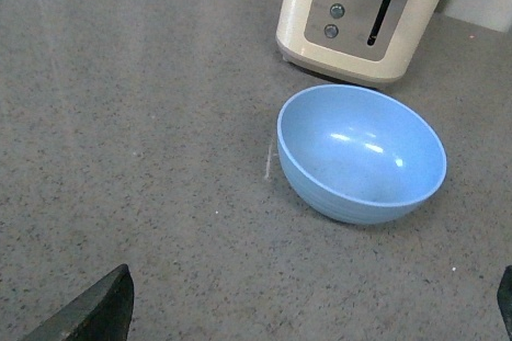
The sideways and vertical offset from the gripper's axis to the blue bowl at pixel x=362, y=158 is 7.4 cm to the right and 10.3 cm down.
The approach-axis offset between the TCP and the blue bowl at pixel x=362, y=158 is 27.6 cm.
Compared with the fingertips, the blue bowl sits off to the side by 7.4 cm to the right.
